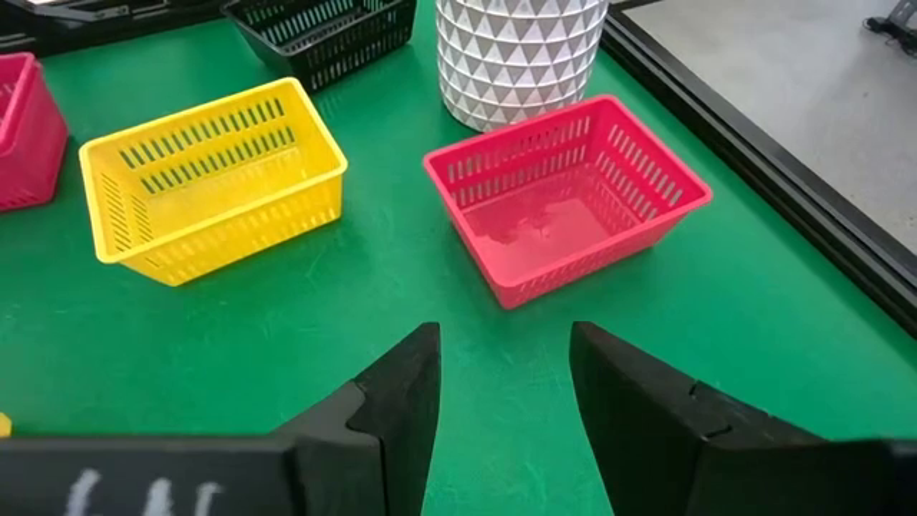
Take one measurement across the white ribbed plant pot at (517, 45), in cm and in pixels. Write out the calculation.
Actual size ≈ 11.7 cm
Edges: (439, 65), (591, 65)
Apparent size = 591 - 439 = 152 px
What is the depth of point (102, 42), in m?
0.467
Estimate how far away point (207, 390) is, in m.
0.270
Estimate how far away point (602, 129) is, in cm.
34.0
